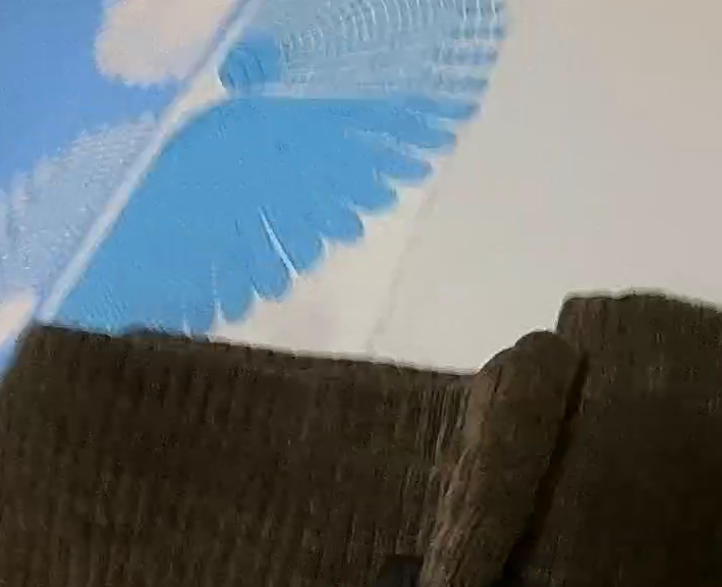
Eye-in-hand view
the point at (374,22) behind the point at (666,6) (depth) (cm) = 7
the point at (565,167) camera range (cm) = 23
the point at (202,82) distance from viewpoint (cm) = 37
spatial distance the point at (202,82) to the point at (565,167) (cm) = 21
the point at (415,342) z-depth (cm) = 22
the point at (474,41) distance from viewpoint (cm) = 29
